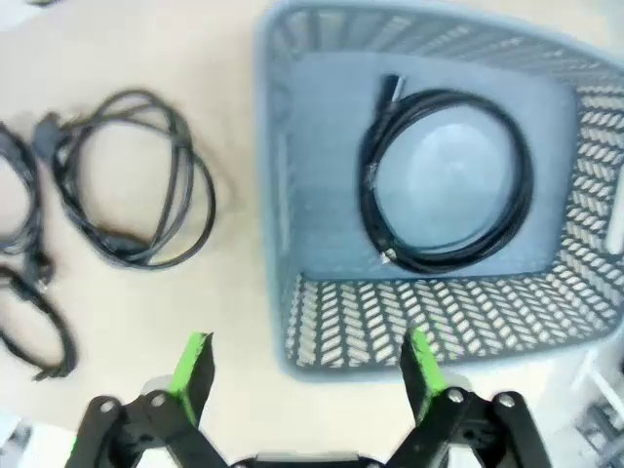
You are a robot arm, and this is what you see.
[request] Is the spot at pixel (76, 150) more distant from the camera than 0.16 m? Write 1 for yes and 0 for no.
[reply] 1
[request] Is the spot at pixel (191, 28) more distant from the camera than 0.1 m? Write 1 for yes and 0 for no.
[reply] 1
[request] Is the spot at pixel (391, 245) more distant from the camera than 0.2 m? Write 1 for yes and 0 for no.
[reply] 1
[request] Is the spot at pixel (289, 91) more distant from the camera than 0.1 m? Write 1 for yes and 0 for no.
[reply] 1
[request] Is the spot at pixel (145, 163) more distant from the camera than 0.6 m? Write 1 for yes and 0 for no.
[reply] 0
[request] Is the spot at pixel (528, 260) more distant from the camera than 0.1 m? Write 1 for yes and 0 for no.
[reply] 1
